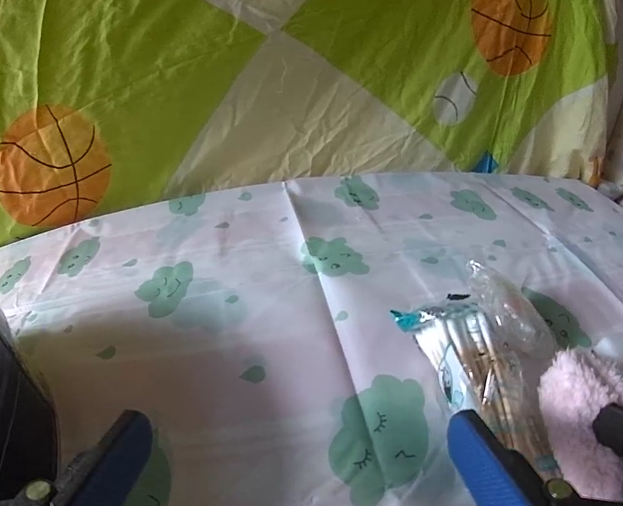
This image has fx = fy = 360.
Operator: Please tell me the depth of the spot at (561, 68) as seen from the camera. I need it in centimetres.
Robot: 35.7
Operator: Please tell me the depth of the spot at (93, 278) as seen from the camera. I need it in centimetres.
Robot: 26.5
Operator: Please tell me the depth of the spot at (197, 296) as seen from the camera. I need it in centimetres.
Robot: 23.6
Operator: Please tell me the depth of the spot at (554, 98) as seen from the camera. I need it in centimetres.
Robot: 38.4
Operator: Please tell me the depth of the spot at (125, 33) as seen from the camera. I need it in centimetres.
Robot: 24.8
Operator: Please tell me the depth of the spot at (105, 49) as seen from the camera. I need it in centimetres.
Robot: 24.9
